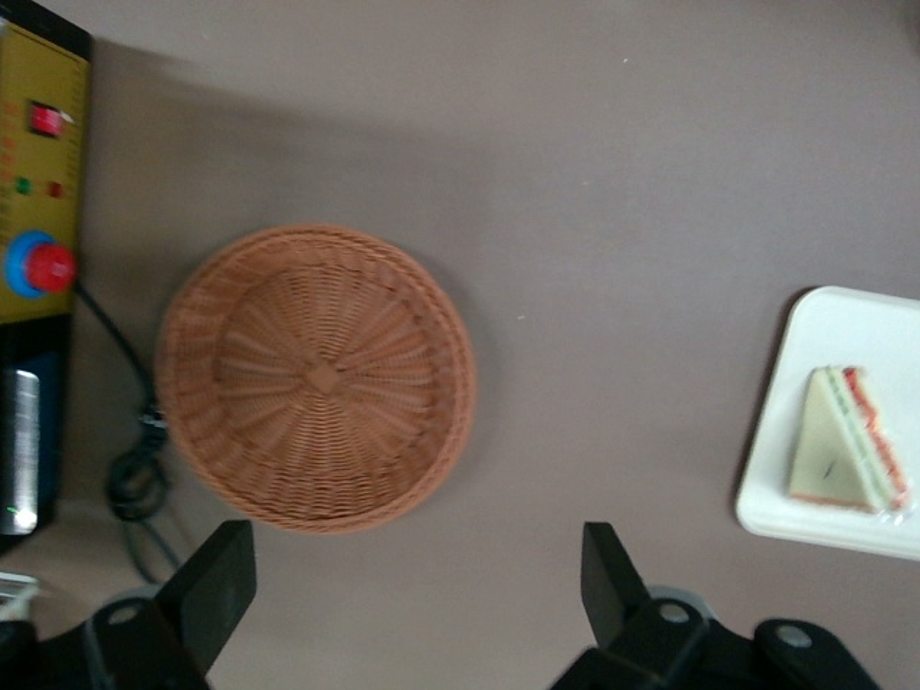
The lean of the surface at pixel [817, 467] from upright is 77°.
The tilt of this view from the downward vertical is 10°.
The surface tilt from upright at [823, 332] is 89°.
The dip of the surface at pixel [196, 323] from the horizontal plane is 59°.
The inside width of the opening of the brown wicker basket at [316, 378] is 27.3 cm.
